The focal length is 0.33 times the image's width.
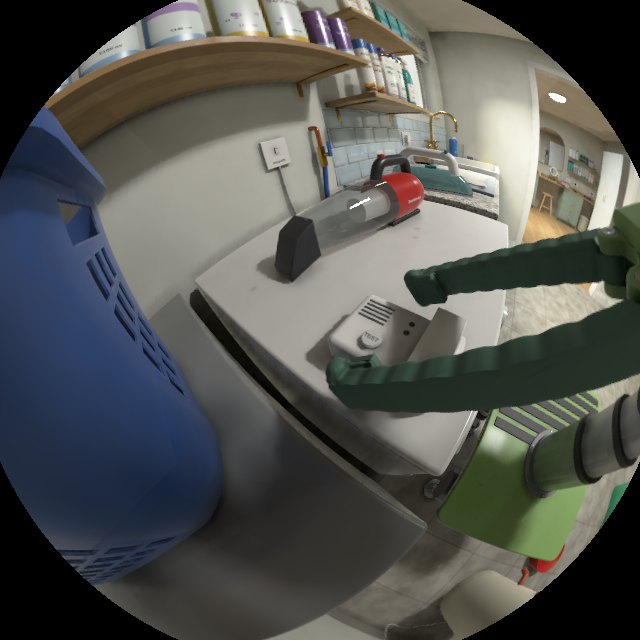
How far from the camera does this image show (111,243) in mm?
266

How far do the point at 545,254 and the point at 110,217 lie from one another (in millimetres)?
617

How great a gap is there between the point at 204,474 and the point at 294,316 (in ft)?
0.694

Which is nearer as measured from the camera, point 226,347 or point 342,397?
point 342,397

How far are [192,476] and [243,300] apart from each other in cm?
26.7

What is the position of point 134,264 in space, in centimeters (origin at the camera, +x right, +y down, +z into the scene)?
(-41.2, -12.3, 32.9)

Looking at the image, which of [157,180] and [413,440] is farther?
[157,180]

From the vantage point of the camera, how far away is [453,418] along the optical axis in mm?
150

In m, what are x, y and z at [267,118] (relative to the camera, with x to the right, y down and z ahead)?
(-0.142, -0.547, 0.373)

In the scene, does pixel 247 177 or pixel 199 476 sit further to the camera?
pixel 247 177

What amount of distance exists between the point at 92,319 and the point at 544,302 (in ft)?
7.399

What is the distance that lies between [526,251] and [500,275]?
30 mm

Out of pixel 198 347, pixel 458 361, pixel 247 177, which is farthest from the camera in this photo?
pixel 247 177

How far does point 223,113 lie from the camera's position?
0.293 metres

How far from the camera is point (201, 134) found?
0.294m

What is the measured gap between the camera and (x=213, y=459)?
0.467ft

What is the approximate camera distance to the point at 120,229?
271mm

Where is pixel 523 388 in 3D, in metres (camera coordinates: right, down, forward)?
(0.079, 0.027, 0.052)

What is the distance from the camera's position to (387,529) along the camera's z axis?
0.101 metres

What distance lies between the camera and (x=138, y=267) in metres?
0.339

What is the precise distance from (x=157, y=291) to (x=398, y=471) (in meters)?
0.611

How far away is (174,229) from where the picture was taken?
37.1 centimetres

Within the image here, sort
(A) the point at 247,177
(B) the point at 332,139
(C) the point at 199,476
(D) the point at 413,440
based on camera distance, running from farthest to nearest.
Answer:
(B) the point at 332,139, (A) the point at 247,177, (D) the point at 413,440, (C) the point at 199,476
